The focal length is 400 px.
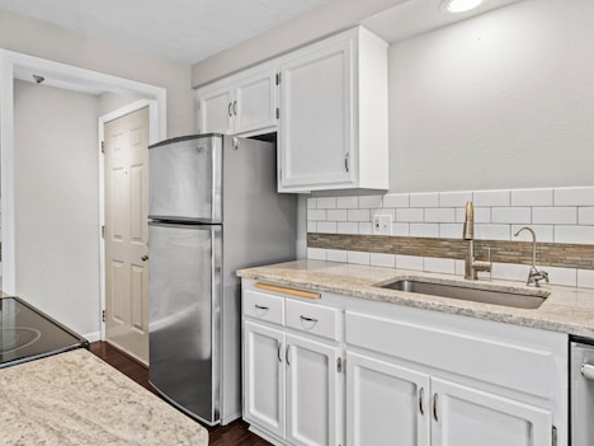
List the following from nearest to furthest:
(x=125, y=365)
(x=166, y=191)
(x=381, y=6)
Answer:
(x=381, y=6)
(x=166, y=191)
(x=125, y=365)

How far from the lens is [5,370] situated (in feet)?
2.53

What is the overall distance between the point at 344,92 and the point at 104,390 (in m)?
1.81

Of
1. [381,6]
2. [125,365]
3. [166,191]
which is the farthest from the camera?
[125,365]

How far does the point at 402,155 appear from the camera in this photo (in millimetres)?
2246

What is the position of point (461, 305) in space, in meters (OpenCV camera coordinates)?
(0.54, 0.28, 1.40)

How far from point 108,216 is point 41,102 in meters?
1.08

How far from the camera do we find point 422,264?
214cm

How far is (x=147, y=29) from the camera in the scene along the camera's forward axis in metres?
2.36

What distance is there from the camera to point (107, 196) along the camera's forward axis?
3.45 metres

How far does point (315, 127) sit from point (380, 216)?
616 millimetres

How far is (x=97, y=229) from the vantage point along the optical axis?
3.49 m

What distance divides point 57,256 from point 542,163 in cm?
341

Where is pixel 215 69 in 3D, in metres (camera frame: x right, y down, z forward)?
(-0.59, -1.10, 2.80)

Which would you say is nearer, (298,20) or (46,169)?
(298,20)

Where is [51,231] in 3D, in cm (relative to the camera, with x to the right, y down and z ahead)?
(-205, 7, 316)

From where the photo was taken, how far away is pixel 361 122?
2.07 metres

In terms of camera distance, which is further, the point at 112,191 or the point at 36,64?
the point at 112,191

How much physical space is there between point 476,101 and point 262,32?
131cm

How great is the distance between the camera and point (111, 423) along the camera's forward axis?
589 millimetres

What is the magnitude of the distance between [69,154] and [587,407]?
365 cm

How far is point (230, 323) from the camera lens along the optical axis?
2184 millimetres

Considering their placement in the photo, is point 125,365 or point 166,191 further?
point 125,365
